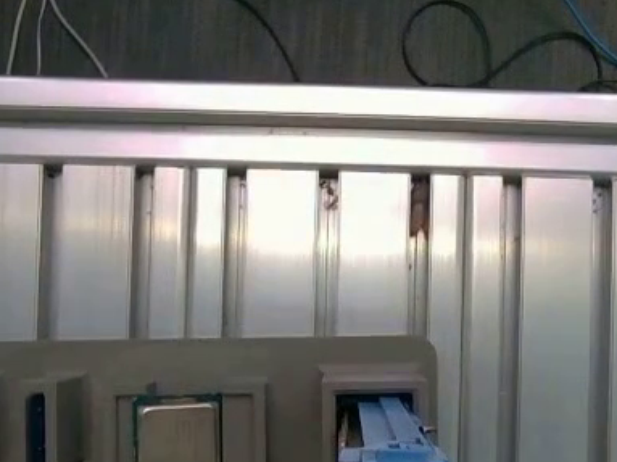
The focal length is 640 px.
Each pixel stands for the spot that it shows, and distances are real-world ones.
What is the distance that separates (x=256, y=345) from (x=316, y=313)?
3.0 centimetres

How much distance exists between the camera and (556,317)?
0.270 m

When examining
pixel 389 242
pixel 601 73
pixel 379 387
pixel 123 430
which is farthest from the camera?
pixel 601 73

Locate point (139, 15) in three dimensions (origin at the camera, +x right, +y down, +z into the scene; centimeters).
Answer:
(-29.7, -37.9, 120.0)

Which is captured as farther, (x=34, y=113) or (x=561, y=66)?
(x=561, y=66)

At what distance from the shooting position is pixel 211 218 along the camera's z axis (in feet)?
0.933

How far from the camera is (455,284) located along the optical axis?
27.5 cm

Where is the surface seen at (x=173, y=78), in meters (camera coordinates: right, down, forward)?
(-0.236, -0.267, 1.182)

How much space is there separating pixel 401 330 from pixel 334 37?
0.978m

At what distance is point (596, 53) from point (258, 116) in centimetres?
104.3

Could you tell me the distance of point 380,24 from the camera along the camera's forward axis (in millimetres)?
1170

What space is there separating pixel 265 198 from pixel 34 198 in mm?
101

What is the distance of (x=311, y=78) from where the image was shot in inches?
45.89

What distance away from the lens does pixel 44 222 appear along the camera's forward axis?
290 millimetres

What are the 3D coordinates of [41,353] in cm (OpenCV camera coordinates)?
(-11.2, 5.2, 27.1)

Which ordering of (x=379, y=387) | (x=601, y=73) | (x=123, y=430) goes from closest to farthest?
1. (x=379, y=387)
2. (x=123, y=430)
3. (x=601, y=73)

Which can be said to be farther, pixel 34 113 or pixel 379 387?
pixel 34 113

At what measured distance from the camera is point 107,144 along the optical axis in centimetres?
29.1

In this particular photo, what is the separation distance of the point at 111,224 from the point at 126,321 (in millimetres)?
43

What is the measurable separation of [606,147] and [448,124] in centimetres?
7.0

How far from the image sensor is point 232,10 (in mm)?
1190

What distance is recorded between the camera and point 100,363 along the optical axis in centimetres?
26.8
